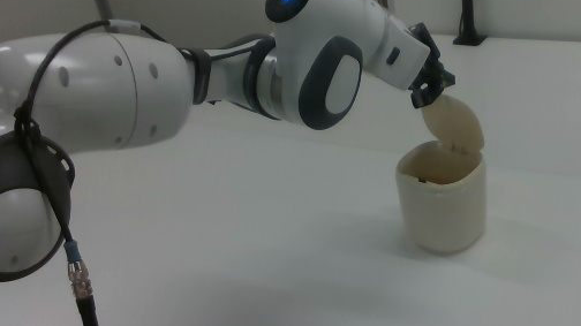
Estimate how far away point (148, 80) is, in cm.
63.2
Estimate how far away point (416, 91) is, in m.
0.978
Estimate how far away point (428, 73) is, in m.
0.984
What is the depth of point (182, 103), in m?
0.666
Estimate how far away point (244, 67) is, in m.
0.855
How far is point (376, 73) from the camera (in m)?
0.877
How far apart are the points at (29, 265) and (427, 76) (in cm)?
60.6
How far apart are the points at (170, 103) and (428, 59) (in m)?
0.449
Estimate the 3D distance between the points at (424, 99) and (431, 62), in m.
0.063
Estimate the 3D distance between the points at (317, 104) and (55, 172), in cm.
32.3
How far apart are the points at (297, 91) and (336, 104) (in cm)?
4.9
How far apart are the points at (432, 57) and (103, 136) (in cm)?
52.4
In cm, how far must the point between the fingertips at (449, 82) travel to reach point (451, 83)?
1.2
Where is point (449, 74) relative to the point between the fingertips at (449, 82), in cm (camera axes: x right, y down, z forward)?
-0.2, -0.9, -2.0
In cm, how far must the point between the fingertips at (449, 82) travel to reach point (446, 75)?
2.6
